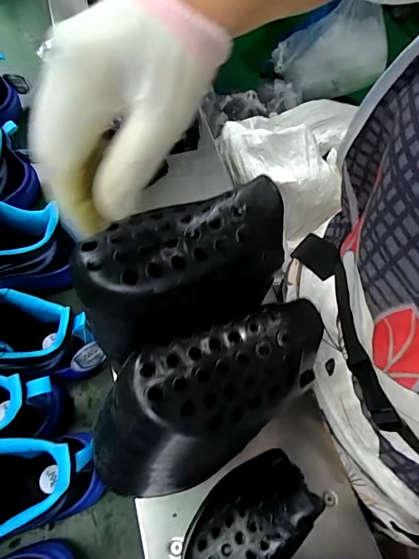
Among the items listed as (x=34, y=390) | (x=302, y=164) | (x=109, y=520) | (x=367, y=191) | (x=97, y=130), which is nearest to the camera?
(x=97, y=130)

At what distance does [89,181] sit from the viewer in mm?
186

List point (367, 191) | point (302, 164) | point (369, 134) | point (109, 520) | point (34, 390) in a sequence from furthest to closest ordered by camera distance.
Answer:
point (302, 164) → point (109, 520) → point (34, 390) → point (367, 191) → point (369, 134)

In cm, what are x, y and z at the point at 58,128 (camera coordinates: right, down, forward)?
(-6.8, -6.8, 17.0)

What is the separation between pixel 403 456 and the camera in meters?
0.30

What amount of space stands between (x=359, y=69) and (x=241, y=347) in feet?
5.41

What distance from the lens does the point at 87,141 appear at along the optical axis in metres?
0.17

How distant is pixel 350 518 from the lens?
46.8 cm

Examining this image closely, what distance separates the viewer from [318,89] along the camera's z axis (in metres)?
1.69

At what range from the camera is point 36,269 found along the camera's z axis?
501 millimetres

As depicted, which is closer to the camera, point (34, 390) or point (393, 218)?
point (393, 218)

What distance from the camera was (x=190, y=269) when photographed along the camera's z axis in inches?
9.59

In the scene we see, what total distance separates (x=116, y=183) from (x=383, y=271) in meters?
0.14

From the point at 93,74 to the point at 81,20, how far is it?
0.04m

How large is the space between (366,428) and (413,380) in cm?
12.0

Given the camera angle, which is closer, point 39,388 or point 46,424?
point 39,388

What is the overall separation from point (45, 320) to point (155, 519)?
27.0 cm

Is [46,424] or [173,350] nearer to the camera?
[173,350]

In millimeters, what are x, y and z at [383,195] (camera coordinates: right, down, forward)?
(83, -40, 180)

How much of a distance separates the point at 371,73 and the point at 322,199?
1057 millimetres

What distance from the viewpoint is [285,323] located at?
268mm

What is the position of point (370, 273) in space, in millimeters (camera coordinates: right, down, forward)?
(91, -3, 213)

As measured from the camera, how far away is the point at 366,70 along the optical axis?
1.51 meters
